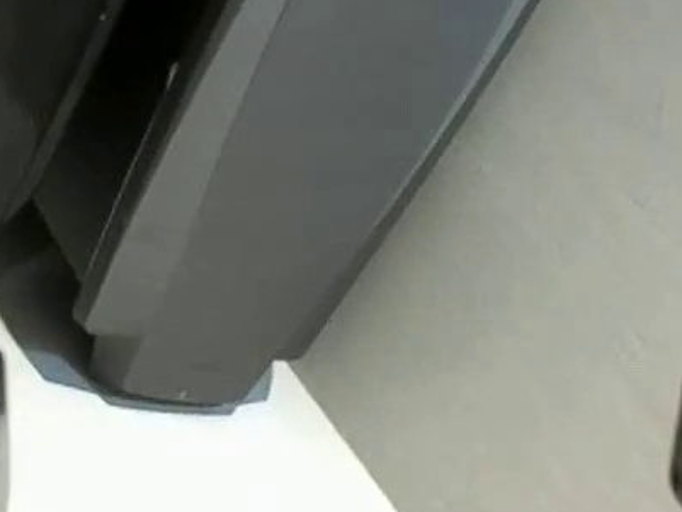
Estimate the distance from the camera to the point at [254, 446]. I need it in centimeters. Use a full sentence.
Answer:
The z-distance from the camera to the point at [254, 446] is 95 centimeters.
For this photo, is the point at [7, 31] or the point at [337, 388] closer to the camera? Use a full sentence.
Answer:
Out of the point at [7, 31] and the point at [337, 388], closest to the camera is the point at [7, 31].
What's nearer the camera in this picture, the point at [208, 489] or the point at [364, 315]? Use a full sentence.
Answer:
From the camera's viewpoint, the closer of the point at [208, 489] and the point at [364, 315] is the point at [208, 489].
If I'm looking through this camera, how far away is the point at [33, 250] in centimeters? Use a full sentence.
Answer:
The depth of the point at [33, 250] is 97 centimeters.
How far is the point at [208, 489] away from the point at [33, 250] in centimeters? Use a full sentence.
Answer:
The direct distance between the point at [208, 489] and the point at [33, 250] works out to 25 centimeters.
